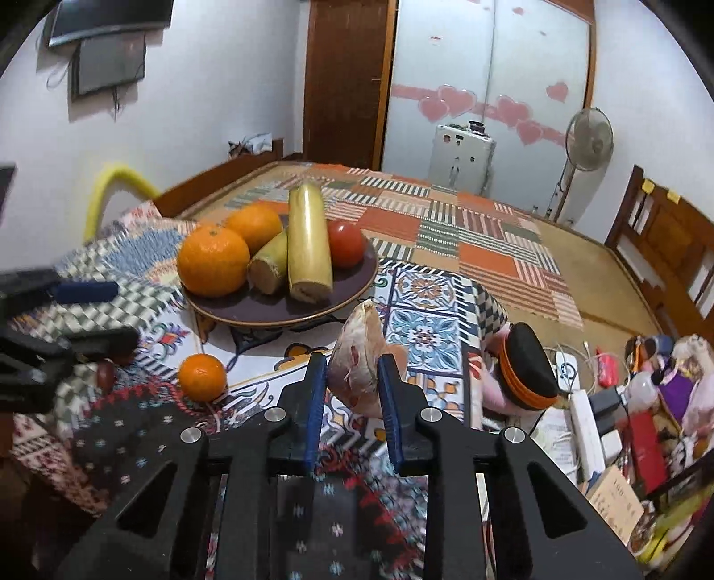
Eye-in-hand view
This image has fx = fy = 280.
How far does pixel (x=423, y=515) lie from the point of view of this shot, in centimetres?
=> 11.7
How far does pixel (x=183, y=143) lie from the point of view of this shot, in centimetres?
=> 126.2
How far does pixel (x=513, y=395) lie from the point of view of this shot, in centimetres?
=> 31.4
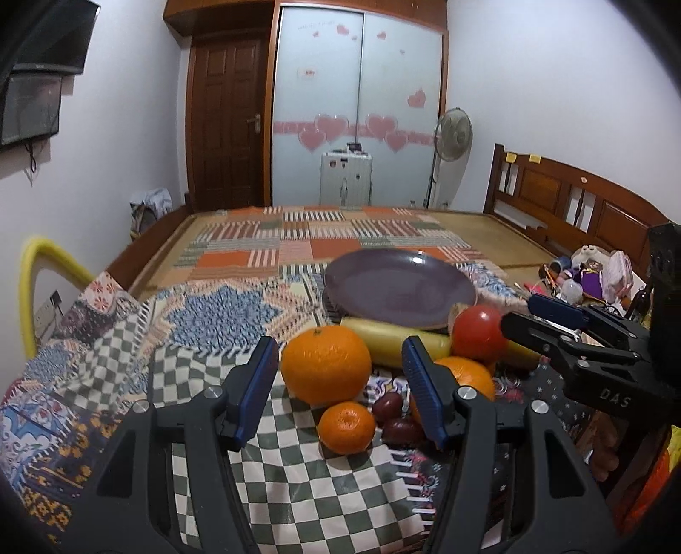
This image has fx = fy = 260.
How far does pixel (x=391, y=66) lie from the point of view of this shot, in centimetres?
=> 167.6
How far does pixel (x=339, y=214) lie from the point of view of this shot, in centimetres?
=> 127.6
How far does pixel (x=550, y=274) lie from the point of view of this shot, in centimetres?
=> 80.3
